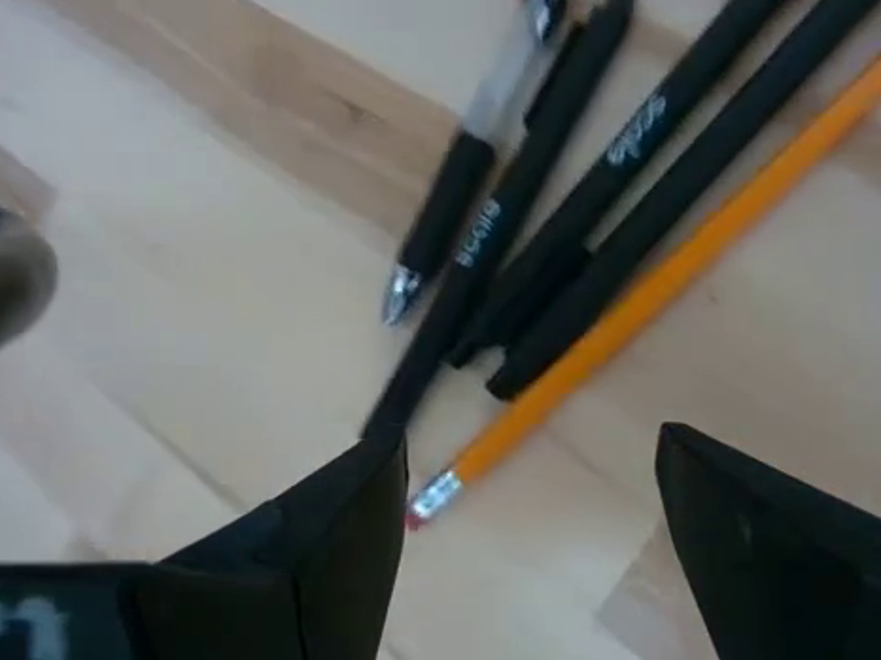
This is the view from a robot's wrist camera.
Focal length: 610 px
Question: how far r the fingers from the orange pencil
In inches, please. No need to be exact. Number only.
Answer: 2

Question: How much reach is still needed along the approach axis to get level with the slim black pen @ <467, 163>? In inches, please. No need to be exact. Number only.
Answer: 3

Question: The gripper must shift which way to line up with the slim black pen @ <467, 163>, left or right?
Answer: left

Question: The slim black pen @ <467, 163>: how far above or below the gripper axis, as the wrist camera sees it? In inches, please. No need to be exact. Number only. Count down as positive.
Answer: -2

